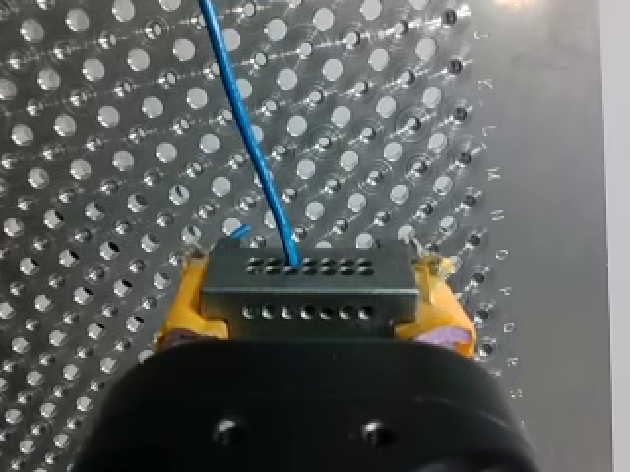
Is pixel (581, 347) at less than 200 millimeters from the camera?
no
How far are pixel (251, 36) and pixel (331, 205) from each other? I need it in millimetres.
82 millimeters
Distance from camera to pixel (20, 81): does it exceed 500 millimeters?
no
Please compute the straight-line distance between pixel (20, 81) and pixel (128, 235). I need it in millimetres.
81 millimeters
Camera-wise, pixel (380, 295) or pixel (251, 36), which is closer?
pixel (380, 295)
From the viewpoint of this shot, is pixel (128, 235) under 100 millimeters away?
no
